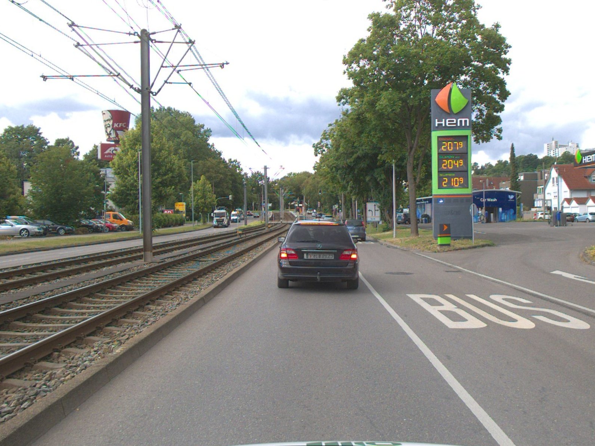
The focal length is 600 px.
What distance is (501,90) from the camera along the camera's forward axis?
111 ft

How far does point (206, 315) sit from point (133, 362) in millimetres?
2996

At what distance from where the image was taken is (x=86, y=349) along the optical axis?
6651 millimetres

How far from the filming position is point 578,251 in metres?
22.1

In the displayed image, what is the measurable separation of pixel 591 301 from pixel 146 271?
1054 centimetres

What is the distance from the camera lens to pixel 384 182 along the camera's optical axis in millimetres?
54402

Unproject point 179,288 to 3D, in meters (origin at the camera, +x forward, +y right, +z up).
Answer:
(12.42, -2.41, -1.28)

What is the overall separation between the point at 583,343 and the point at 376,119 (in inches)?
1075

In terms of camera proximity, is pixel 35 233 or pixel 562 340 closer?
pixel 562 340

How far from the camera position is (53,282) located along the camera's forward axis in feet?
47.0

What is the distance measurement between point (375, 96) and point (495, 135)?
28.4 ft

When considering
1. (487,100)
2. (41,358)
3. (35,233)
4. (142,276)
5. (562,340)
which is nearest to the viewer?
(41,358)

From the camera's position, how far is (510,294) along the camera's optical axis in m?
12.3

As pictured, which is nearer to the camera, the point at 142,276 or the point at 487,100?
the point at 142,276

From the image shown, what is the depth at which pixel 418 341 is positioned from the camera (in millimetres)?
7482

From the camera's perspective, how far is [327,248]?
12.1 m

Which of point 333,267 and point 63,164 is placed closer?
point 333,267

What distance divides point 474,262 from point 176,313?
1457cm

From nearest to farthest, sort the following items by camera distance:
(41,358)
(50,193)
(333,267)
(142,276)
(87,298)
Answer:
1. (41,358)
2. (87,298)
3. (333,267)
4. (142,276)
5. (50,193)

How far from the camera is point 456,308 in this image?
33.5 ft

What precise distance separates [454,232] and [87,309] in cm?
2360

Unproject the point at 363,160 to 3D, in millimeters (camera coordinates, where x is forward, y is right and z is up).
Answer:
(49995, 5481, 4973)

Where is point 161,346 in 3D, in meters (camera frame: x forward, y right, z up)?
(7.11, -1.58, -1.38)
